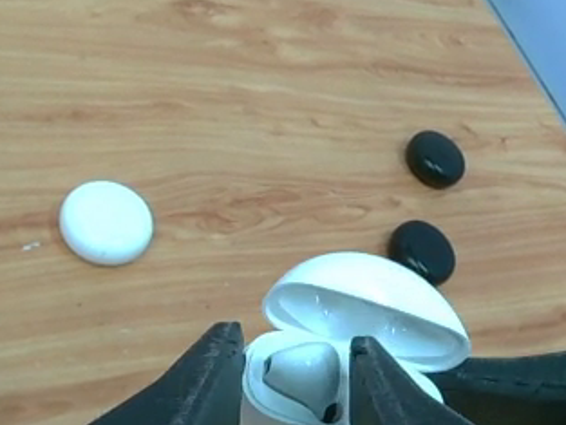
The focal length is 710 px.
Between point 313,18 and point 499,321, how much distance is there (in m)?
0.295

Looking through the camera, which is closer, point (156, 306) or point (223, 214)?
point (156, 306)

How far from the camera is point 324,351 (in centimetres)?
14.7

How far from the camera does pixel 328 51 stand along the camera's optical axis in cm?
59.1

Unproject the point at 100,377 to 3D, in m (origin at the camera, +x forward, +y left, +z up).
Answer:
(0.343, 0.090, -0.081)

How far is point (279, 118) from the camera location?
514 mm

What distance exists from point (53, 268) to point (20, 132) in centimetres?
9.0

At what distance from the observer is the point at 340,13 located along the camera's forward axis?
633 millimetres

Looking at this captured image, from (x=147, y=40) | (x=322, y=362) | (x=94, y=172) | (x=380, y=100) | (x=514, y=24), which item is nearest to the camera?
(x=322, y=362)

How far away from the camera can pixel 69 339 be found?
0.349 meters

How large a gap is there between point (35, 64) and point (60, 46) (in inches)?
1.03

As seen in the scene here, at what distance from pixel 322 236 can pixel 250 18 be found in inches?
8.06

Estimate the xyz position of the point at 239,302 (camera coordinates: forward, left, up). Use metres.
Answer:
(0.406, 0.025, -0.052)

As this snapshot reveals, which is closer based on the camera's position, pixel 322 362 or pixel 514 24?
pixel 322 362

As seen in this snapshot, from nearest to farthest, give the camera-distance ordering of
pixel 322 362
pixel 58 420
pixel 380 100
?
pixel 322 362
pixel 58 420
pixel 380 100

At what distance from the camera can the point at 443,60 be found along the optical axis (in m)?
0.665

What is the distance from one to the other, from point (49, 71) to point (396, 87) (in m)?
0.289

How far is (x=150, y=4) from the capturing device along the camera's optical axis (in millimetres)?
526

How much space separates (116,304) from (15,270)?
0.175ft

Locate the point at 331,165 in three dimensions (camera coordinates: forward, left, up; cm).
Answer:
(51.0, -3.5, 3.3)

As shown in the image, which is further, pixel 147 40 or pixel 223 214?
pixel 147 40

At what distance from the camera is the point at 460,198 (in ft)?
1.820

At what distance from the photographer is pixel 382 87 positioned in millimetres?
595
